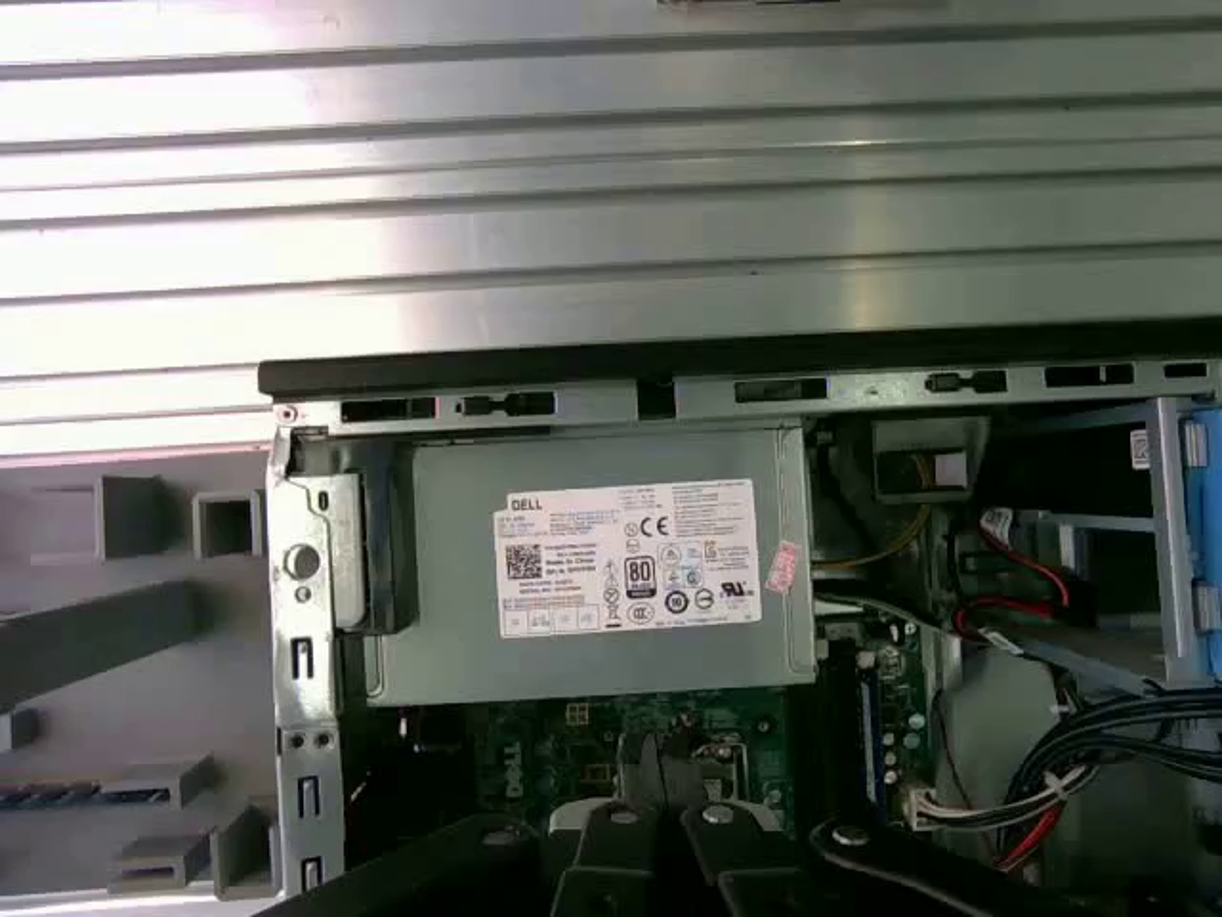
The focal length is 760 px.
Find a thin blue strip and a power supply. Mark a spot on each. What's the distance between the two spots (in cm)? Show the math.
Thin blue strip: at (86, 789), depth ≈ 35.4 cm
Power supply: at (600, 583), depth ≈ 22.3 cm
Difference across the image ≈ 27.2 cm
Depth difference = 35.4 − 22.3 = 13.1 cm
Distance = √(difference across the image² + depth difference²) = √(27.2² + 13.1²) = 30.2 cm
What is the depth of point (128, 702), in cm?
36.7
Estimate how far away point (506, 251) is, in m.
0.383
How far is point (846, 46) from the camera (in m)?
0.390
